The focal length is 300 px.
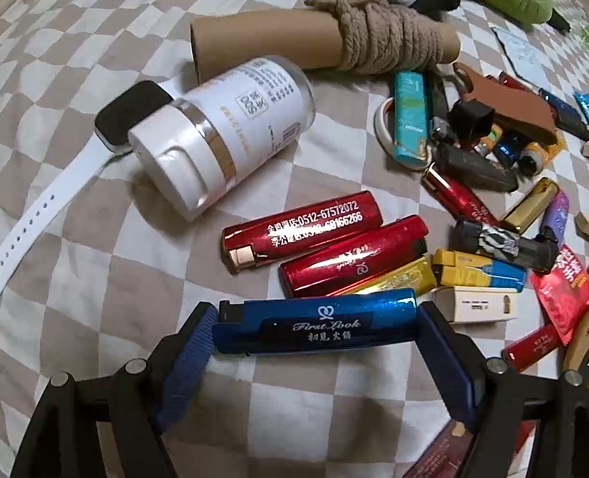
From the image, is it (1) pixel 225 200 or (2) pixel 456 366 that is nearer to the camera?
(2) pixel 456 366

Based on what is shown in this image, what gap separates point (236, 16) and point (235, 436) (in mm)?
216

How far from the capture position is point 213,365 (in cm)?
12.1

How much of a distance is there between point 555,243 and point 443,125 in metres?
0.127

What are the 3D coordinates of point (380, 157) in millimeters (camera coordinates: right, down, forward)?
(51, -48, 166)

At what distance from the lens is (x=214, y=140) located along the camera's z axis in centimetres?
10.5

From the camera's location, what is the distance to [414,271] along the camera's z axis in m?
0.143

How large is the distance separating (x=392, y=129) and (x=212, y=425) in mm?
195

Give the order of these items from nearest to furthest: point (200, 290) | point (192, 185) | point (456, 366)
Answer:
point (456, 366) < point (192, 185) < point (200, 290)

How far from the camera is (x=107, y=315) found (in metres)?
0.115

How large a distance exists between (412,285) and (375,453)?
0.093 meters

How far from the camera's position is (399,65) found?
0.558 feet

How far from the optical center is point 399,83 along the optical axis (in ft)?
0.562

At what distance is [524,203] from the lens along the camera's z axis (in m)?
0.168

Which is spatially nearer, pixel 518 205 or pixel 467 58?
pixel 518 205

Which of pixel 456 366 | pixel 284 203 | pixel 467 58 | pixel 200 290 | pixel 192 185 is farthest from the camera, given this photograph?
pixel 467 58

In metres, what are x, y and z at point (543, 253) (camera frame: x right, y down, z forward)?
(0.170, 0.012, 0.149)

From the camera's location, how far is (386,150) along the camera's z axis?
0.552ft

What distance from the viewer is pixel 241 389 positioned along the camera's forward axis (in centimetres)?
12.0

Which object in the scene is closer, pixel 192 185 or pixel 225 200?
pixel 192 185

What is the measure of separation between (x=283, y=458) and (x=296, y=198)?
0.132 meters

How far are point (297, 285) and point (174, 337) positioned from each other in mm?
62

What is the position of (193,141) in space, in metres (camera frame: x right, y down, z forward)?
(-0.038, -0.036, 0.101)
